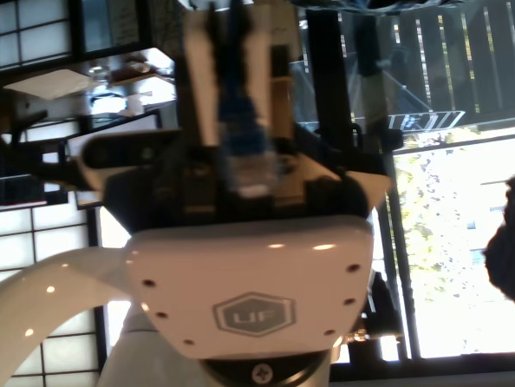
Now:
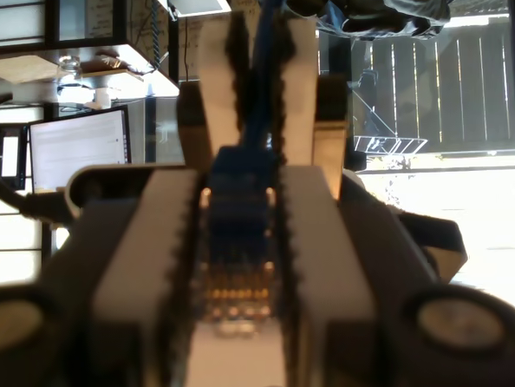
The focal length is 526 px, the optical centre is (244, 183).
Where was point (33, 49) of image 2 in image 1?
[63, 64]
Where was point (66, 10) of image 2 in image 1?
[90, 24]
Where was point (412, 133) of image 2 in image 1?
[447, 106]
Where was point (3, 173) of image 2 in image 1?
[46, 189]
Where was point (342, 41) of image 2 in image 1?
[367, 20]
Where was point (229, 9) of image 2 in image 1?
[251, 2]
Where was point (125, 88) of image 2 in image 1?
[155, 92]
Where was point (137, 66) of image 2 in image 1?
[165, 68]
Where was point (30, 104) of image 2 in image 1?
[66, 119]
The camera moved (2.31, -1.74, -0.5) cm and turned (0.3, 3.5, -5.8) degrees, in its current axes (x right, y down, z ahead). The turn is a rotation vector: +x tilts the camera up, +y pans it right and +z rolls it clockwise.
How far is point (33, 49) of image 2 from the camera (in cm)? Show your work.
Same point in image 1: (63, 64)
Lens distortion: small
With the camera's turn undone = (63, 64) rotated by (-0.3, -3.5, 5.8) degrees = (40, 45)
Disparity in x = 40 − 33 = 7 px, too small to triangulate
Depth ≈ 166.2 cm
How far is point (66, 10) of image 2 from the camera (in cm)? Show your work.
Same point in image 1: (90, 24)
Lens distortion: small
With the camera's turn undone = (90, 24) rotated by (-0.3, -3.5, 5.8) degrees = (72, 7)
Disparity in x = 72 − 66 = 6 px, too small to triangulate
Depth ≈ 255.1 cm
